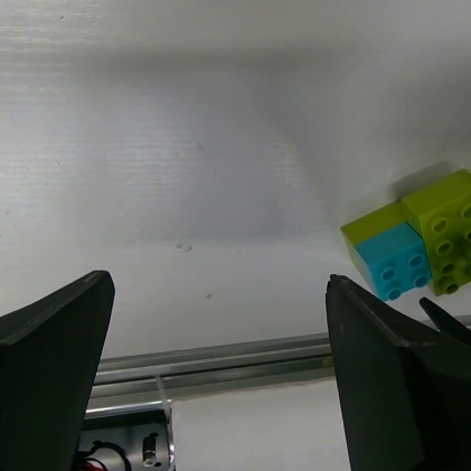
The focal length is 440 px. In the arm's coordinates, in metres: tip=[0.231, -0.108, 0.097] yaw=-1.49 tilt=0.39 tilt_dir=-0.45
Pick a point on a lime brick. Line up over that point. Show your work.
Lime brick: pixel (446, 213)
Spot straight below the gripper: (185, 176)
Error right in the picture ≈ 0.126 m
Error up in the picture ≈ -0.013 m
Picture right, in the arm's axes = (cos(yaw), sin(yaw)) = (cos(-1.49), sin(-1.49)) = (0.081, -0.997)
Picture up, in the arm's axes = (-sin(yaw), cos(yaw)) = (0.997, 0.081)
Move = error right × picture right + error up × picture up = 0.126 × (0.081, -0.997) + (-0.013) × (0.997, 0.081) = (-0.003, -0.127) m
New position = tip + move = (0.231, -0.108) + (-0.003, -0.127) = (0.228, -0.235) m
Length of the move = √((-0.003)² + (-0.127)²) = 0.127 m
Already lined up (within 0.02 m)? 0.127 ≥ 0.02, so no
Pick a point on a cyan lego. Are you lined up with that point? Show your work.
Cyan lego: pixel (392, 260)
Spot straight below the gripper: (185, 176)
Error right in the picture ≈ 0.102 m
Error up in the picture ≈ -0.039 m
Picture right, in the arm's axes = (cos(yaw), sin(yaw)) = (cos(-1.49), sin(-1.49)) = (0.081, -0.997)
Picture up, in the arm's axes = (-sin(yaw), cos(yaw)) = (0.997, 0.081)
Move = error right × picture right + error up × picture up = 0.102 × (0.081, -0.997) + (-0.039) × (0.997, 0.081) = (-0.031, -0.105) m
New position = tip + move = (0.231, -0.108) + (-0.031, -0.105) = (0.200, -0.213) m
Length of the move = √((-0.031)² + (-0.105)²) = 0.109 m
Lined up (within 0.02 m)? 0.109 ≥ 0.02, so no
